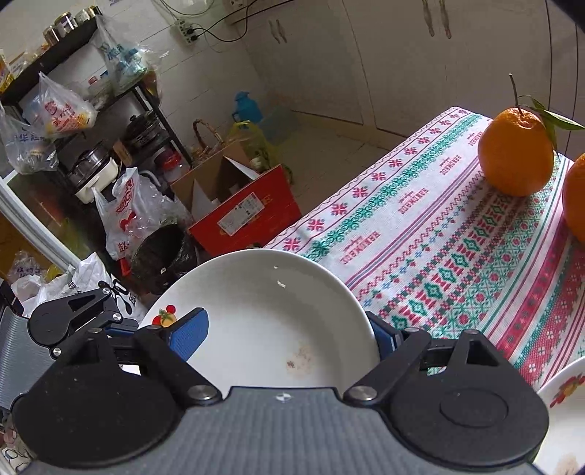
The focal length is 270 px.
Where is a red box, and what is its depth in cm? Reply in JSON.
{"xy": [248, 215], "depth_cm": 75.8}
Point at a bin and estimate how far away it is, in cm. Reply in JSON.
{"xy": [164, 255], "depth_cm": 93.5}
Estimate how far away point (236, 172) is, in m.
0.98
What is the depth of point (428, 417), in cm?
4.4
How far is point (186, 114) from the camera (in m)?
1.38
